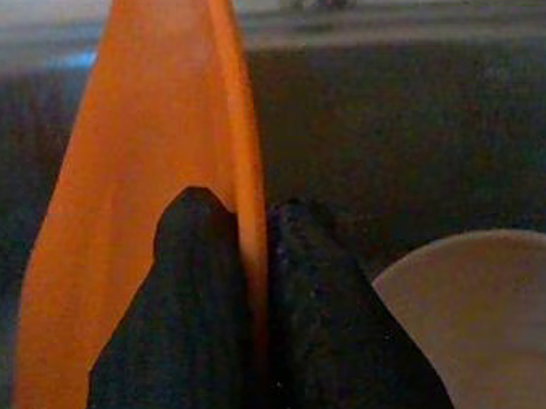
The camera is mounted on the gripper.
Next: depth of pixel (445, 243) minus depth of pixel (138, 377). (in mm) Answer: 283
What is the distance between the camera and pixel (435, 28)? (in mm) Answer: 370
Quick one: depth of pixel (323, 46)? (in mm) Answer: 359
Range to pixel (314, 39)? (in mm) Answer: 360
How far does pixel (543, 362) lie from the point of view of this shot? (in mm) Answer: 352
